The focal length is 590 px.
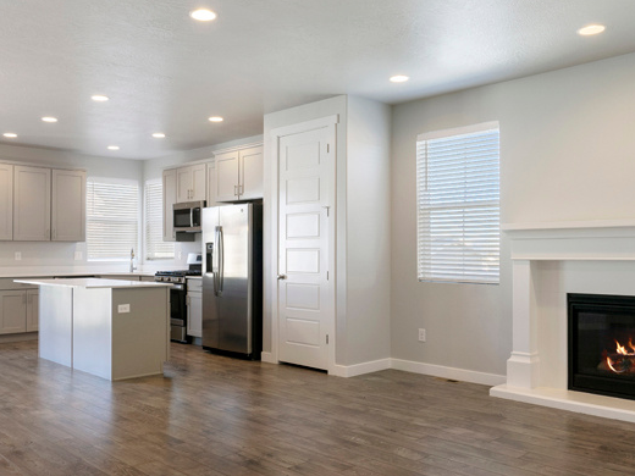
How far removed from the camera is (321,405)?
182 inches

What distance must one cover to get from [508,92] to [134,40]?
10.5ft

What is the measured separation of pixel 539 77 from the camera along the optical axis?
17.0 feet

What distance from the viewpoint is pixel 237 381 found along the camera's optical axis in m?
5.48

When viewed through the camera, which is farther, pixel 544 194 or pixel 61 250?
pixel 61 250

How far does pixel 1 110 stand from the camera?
6.22 meters

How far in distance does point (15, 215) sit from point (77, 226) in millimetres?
899

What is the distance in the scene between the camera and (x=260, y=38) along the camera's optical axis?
13.9ft

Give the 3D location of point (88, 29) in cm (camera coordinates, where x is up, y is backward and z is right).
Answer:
(144, -404, -159)

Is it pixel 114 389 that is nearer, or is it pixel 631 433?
pixel 631 433

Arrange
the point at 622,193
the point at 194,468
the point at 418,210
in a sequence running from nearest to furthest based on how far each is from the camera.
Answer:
the point at 194,468 → the point at 622,193 → the point at 418,210

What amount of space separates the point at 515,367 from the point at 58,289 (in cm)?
467

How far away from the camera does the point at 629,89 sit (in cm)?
470

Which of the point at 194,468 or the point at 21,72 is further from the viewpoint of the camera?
the point at 21,72

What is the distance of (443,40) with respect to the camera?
4.36m

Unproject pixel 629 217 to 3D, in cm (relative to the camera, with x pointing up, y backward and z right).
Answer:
(15, -465, 234)

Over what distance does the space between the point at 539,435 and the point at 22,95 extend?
536 centimetres

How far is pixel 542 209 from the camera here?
203 inches

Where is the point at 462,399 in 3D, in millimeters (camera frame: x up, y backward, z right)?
(-1314, -4880, 1160)

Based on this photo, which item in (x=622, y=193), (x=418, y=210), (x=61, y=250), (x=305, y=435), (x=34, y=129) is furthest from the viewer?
(x=61, y=250)

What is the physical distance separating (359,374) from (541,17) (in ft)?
11.4

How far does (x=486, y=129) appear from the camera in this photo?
5551 mm

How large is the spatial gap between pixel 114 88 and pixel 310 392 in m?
3.31
